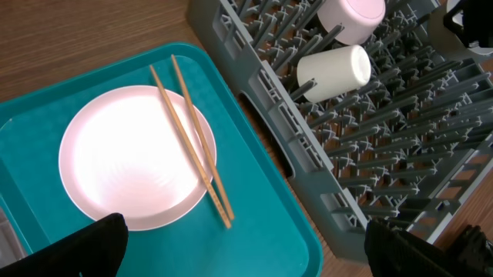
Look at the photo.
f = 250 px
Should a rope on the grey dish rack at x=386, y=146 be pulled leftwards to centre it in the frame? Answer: yes
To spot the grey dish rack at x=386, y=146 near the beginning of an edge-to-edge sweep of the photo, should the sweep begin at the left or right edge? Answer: right
